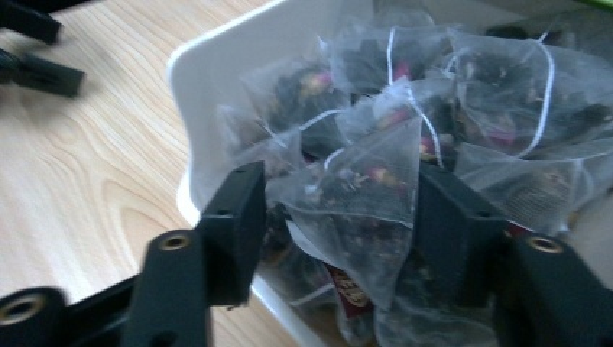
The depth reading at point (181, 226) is 19.0 centimetres.
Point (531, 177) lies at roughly 8.7 centimetres from the camera.
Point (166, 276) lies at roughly 5.8 centimetres from the camera.
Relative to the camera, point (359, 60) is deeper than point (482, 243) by 7.3 centimetres.
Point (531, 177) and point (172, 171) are 20.0 centimetres apart.
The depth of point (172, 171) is 21.5 centimetres.
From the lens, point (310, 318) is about 10.8 centimetres away.
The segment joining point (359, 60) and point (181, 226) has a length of 13.8 centimetres.
